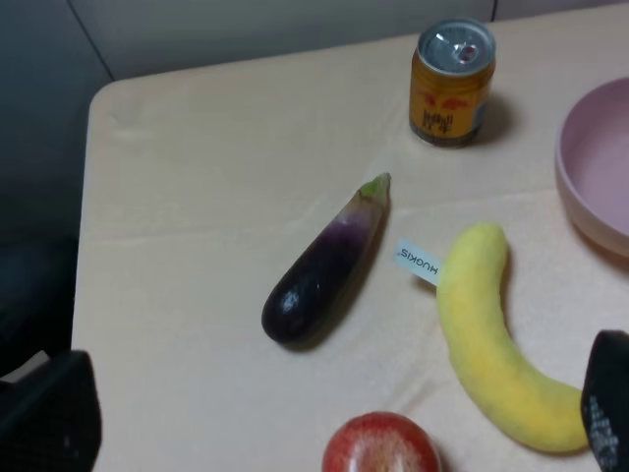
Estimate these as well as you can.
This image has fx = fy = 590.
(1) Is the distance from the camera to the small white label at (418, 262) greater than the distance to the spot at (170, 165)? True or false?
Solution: false
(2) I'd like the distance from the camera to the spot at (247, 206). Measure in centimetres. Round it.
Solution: 49 cm
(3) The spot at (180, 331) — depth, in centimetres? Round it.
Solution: 45 cm
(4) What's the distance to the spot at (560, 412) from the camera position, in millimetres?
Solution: 352 mm
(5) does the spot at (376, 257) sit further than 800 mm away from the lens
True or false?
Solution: false
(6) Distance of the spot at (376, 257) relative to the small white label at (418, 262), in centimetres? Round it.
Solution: 5 cm
